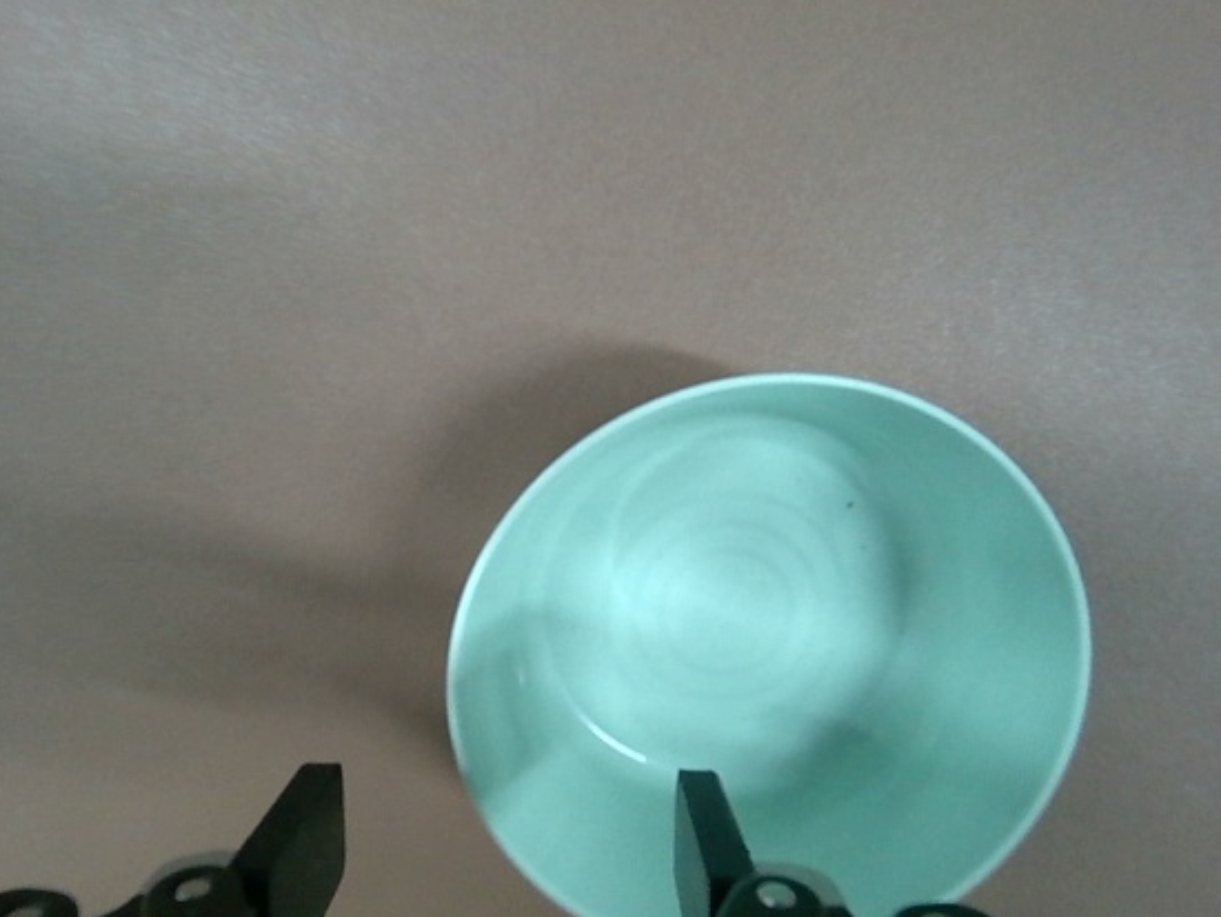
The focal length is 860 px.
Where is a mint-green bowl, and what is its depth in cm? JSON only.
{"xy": [778, 616], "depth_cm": 20.4}
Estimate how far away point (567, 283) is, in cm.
18.7
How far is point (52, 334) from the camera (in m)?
0.190
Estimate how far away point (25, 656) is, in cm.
20.9
